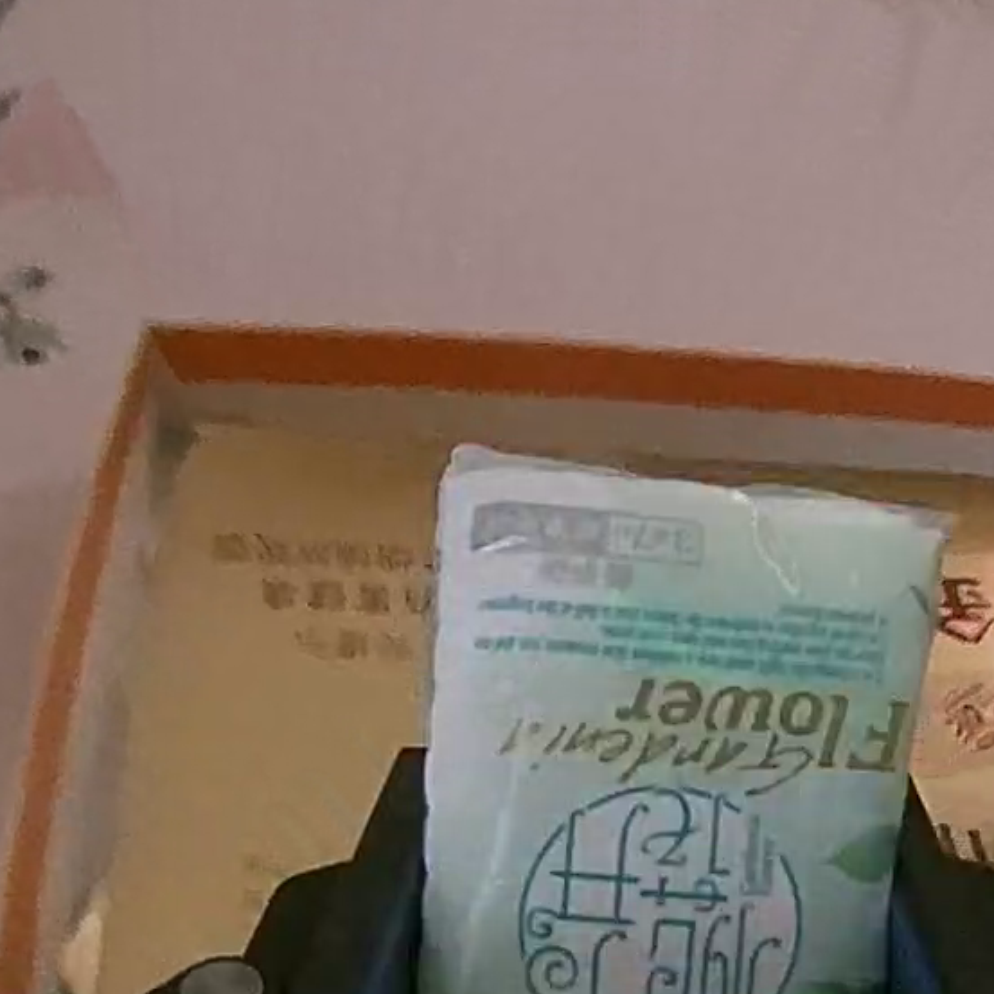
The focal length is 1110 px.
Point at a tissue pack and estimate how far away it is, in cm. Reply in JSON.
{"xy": [665, 852], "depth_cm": 9.3}
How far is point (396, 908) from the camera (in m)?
0.09
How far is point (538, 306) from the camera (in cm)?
30.3
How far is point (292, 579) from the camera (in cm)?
21.6
